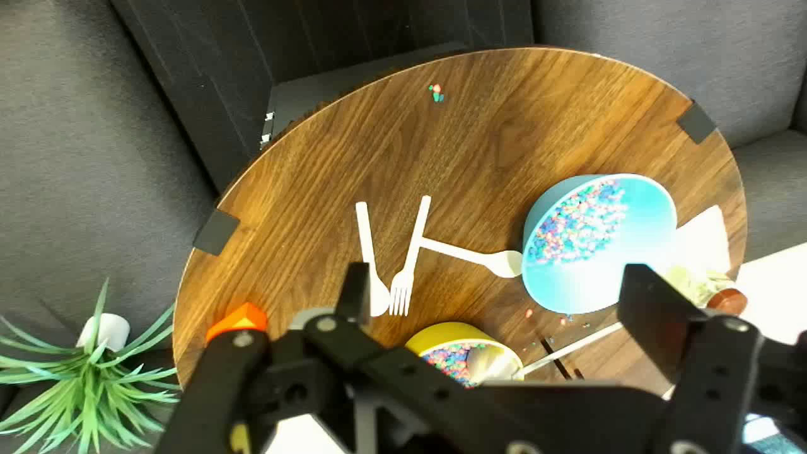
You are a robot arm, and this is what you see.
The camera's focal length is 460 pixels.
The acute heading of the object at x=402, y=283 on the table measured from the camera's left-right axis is 80 degrees.
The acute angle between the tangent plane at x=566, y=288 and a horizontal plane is 65 degrees.
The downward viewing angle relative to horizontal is 58 degrees.
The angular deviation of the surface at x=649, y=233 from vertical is 54 degrees.
